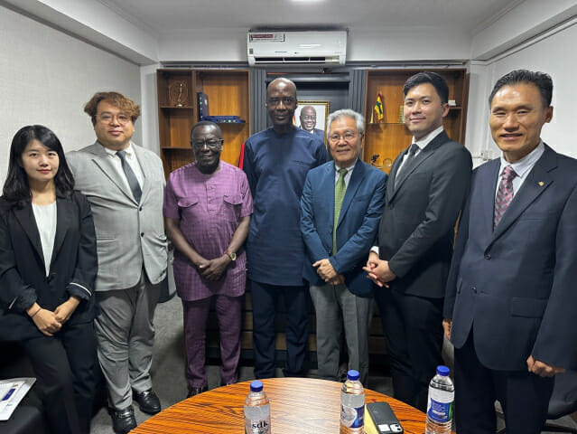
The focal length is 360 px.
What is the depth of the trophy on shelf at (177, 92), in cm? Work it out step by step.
Endpoints: (178, 80), (178, 107)
Real size ≈ 34.3 cm
Apparent size = 107 - 80 = 27 px
Depth = focal length × real size / apparent size = 360 × 34.3 / 27 = 457.3 cm
